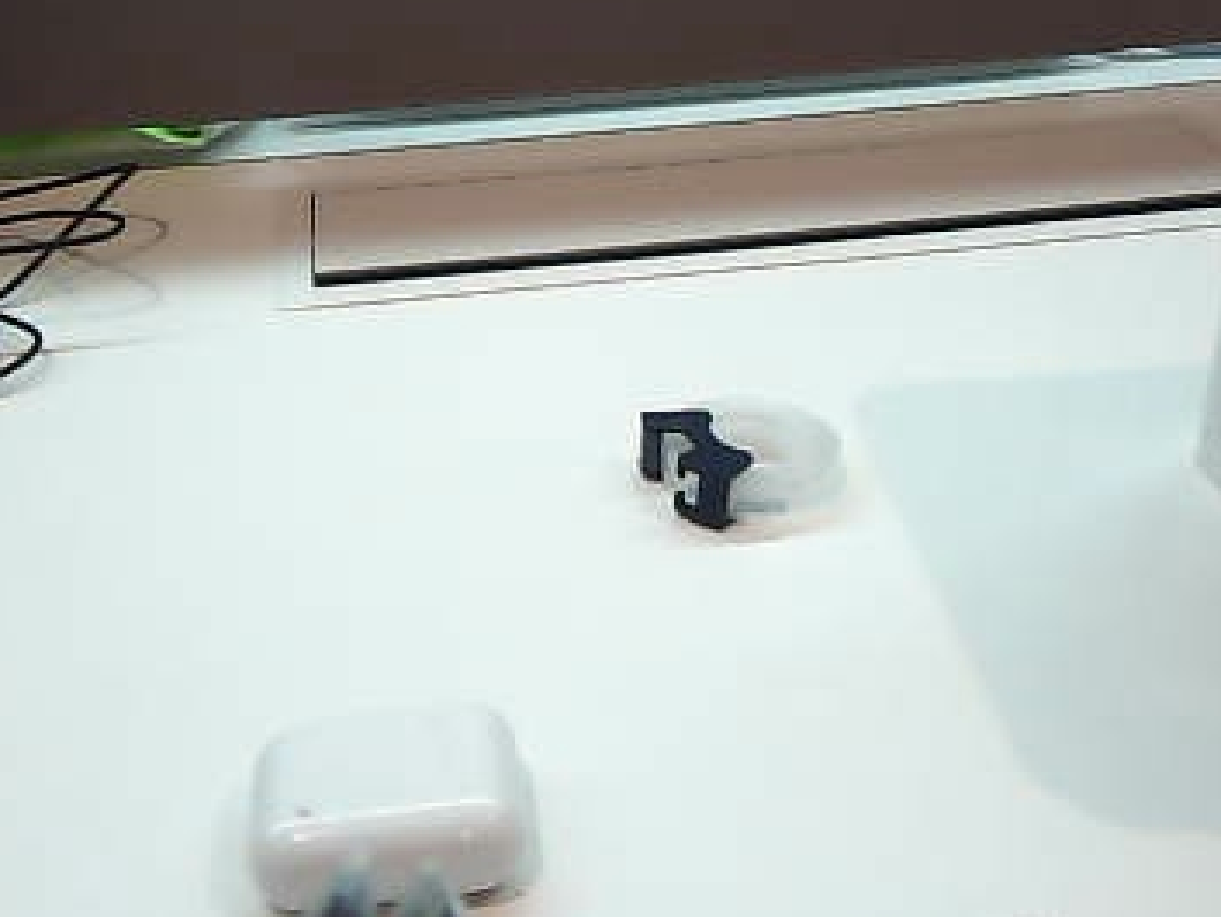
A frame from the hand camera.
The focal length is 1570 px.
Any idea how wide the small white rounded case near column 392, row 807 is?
38 mm
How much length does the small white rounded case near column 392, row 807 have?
58 mm
